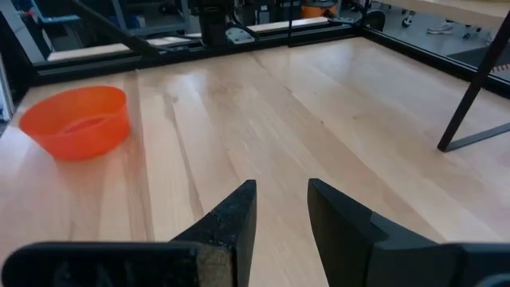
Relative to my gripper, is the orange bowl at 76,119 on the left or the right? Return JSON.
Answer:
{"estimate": "left"}
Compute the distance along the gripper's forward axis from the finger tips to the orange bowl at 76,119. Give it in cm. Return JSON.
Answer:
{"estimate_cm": 25}
